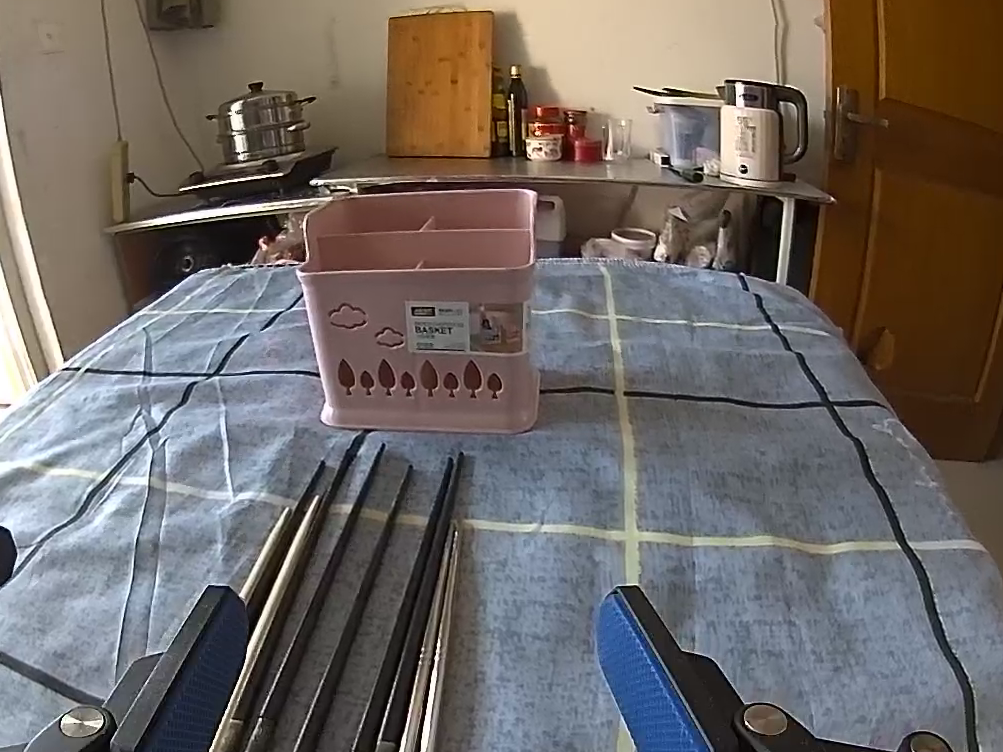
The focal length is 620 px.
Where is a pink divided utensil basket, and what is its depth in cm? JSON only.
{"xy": [419, 285], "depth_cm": 35.8}
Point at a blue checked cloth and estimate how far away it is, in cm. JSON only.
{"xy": [713, 452], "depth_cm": 34.9}
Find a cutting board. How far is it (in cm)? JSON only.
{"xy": [441, 55], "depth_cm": 148.1}
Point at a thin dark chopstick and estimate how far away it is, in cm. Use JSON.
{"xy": [319, 710], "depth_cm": 23.0}
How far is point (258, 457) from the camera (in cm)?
39.0
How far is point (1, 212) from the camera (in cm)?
123.0
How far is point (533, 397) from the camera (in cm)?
40.0
